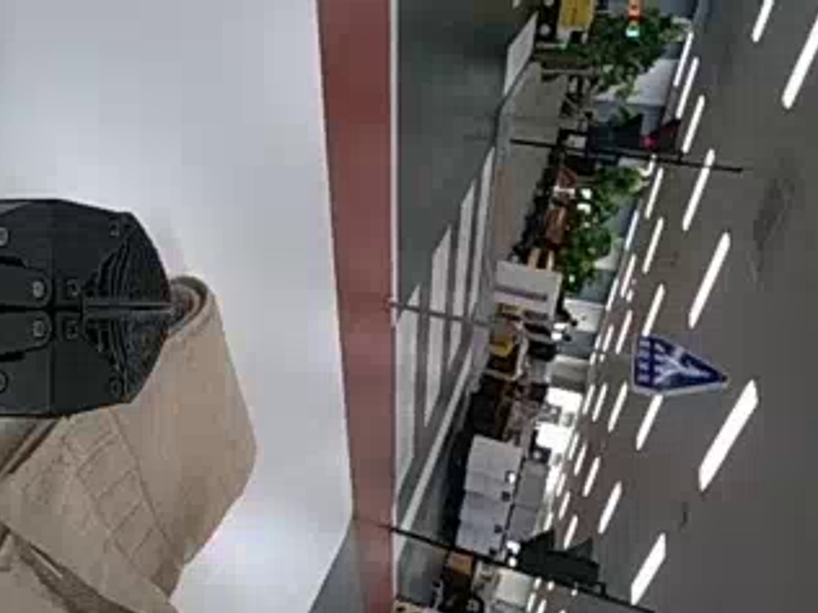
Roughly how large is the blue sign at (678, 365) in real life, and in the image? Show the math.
Actual size ≈ 41.1 cm
Edges: (635, 365), (713, 365)
Size in pixels = 713 - 635 = 78 px
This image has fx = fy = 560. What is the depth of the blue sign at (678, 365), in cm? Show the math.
Depth = focal length × actual size / size in pixels = 560 × 41.1 / 78 = 295.1 cm
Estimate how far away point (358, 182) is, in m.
3.020
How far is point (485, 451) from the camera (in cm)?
860.4
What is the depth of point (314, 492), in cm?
75.2
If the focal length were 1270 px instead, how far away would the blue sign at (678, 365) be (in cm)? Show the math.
Depth = focal length × actual size / size in pixels = 1270 × 41.1 / 78 = 669.2 cm
